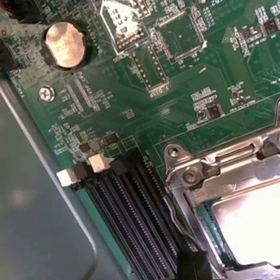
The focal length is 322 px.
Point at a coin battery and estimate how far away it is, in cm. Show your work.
Pixel: (63, 45)
Opposite edges: (55, 22), (79, 65)
Size in the image = sqrt((79 - 55)^2 + (65 - 22)^2) = 49 px
Actual size ≈ 2.1 cm
Distance from the camera = focal length * actual size / size in the image = 322 * 2.1 / 49 = 13.8 cm
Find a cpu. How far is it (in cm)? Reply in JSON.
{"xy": [279, 221], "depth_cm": 14.7}
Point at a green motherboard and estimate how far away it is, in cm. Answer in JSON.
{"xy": [177, 86], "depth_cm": 14.4}
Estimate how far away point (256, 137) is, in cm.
13.9
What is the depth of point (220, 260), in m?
0.17
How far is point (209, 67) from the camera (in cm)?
13.8
